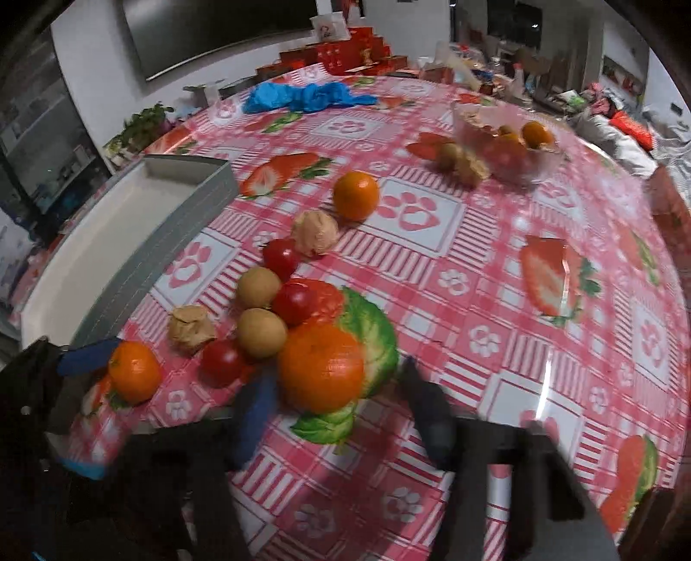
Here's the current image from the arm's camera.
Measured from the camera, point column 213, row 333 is 140 mm away.
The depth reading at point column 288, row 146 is 265 mm.
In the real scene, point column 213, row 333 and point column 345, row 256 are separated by 94 mm, point to point.
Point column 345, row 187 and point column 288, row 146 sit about 154 mm from each other.
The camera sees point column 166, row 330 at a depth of 153 mm.
